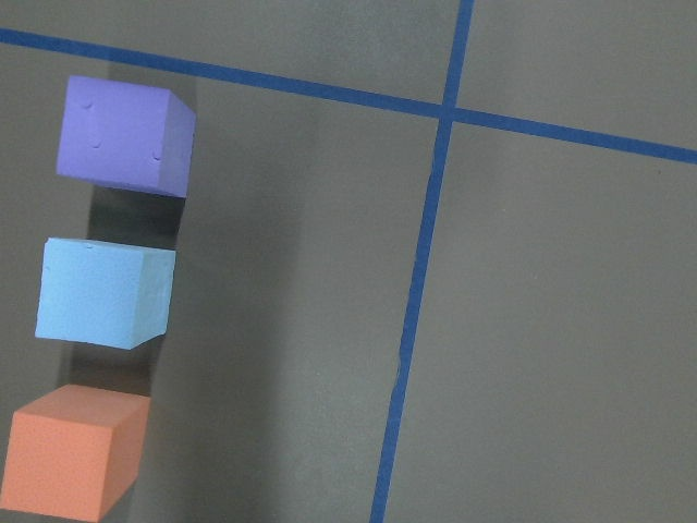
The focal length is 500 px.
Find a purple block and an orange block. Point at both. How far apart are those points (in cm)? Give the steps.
Purple block: at (126, 135), depth ≈ 30.4 cm
Orange block: at (76, 438), depth ≈ 30.4 cm
Gap across the image ≈ 18.6 cm
Depth gap = 30.4 - 30.4 = 0.0 cm
Straight-line distance = √(gap across the image² + depth gap²) = √(18.6² + 0.0²) = 18.6 cm
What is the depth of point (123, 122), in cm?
30.3
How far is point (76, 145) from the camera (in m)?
0.30
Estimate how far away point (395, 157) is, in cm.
37.1
